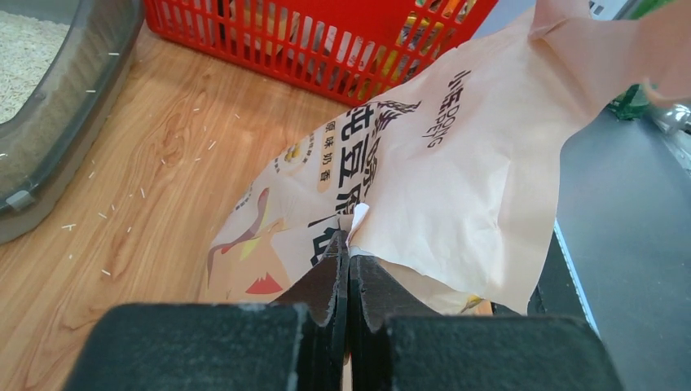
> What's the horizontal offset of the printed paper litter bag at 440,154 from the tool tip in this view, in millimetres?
My estimate is 37mm right.
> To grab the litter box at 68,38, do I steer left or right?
The litter box at 68,38? left.
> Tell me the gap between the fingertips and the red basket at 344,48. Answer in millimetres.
Estimated at 351mm.
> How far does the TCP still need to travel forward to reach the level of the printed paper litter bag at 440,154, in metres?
0.02m.
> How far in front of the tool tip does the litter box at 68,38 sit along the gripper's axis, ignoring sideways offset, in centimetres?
About 22cm along the axis.
